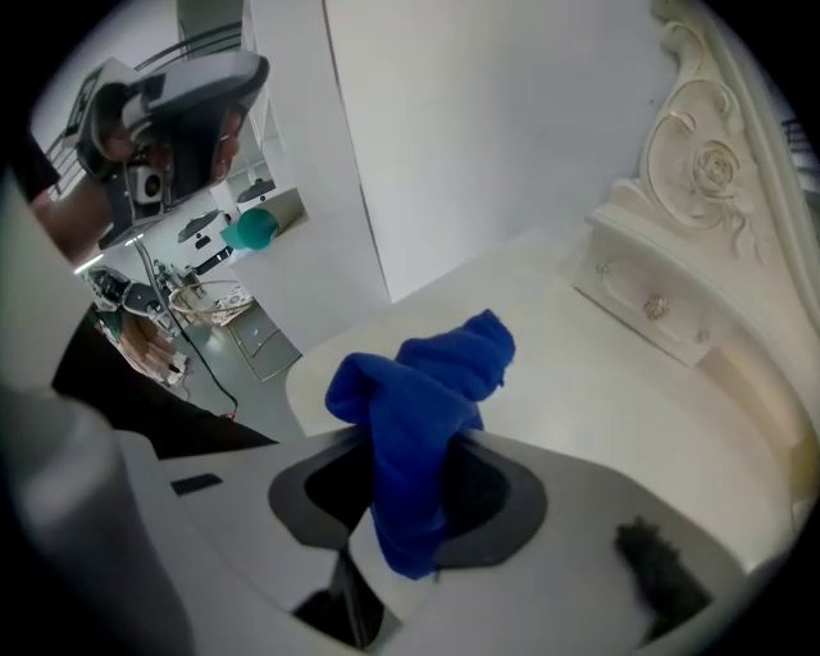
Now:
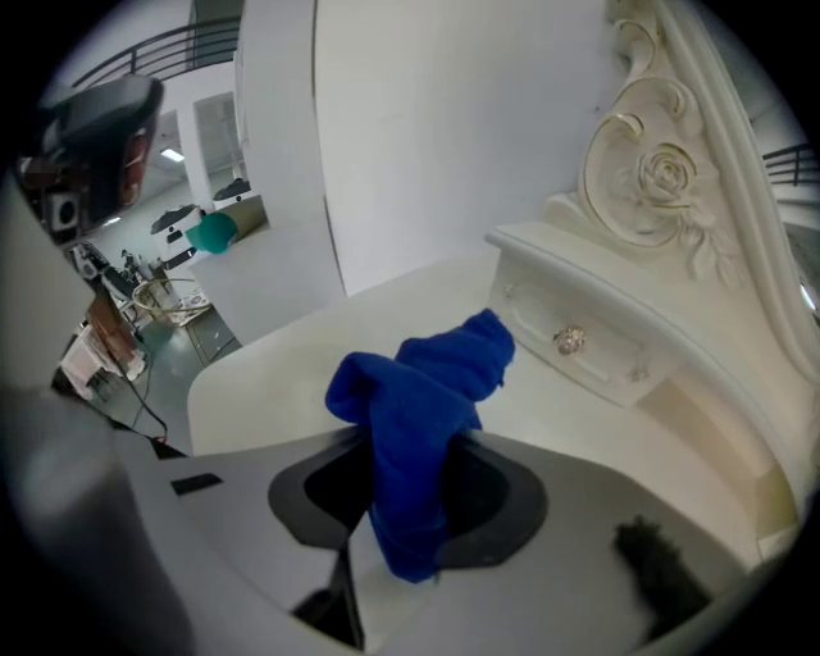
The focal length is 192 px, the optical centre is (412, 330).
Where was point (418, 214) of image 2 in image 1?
[474, 196]
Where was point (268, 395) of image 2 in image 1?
hidden
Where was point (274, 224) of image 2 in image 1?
[312, 216]
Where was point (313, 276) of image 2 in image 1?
[352, 266]
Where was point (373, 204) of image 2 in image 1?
[420, 188]
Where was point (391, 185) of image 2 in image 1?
[441, 167]
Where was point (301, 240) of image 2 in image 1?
[340, 231]
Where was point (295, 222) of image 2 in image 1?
[332, 213]
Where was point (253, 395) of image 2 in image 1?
hidden
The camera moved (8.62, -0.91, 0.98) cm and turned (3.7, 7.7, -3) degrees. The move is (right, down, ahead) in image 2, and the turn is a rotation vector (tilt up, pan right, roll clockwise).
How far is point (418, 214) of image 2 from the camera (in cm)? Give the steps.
Same point in image 1: (474, 196)
Lens distortion: too large to triangulate
Depth by eye: about 38.2 cm
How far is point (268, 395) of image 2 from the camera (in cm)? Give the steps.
Same point in image 1: hidden, so can't triangulate
Depth by eye: about 13.2 cm
